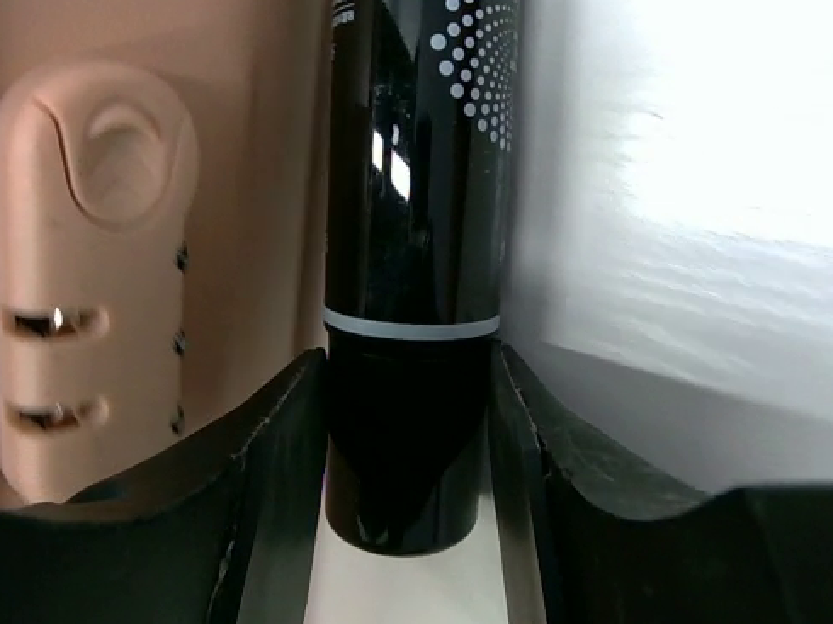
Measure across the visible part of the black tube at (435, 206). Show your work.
Real span: about 3.3 cm
Edge pixels: (329, 204), (506, 209)
Apparent span = sqrt((506 - 329)^2 + (209 - 204)^2) = 177 px
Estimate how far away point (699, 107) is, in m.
0.119
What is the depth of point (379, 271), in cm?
12.2
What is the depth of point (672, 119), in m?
0.123
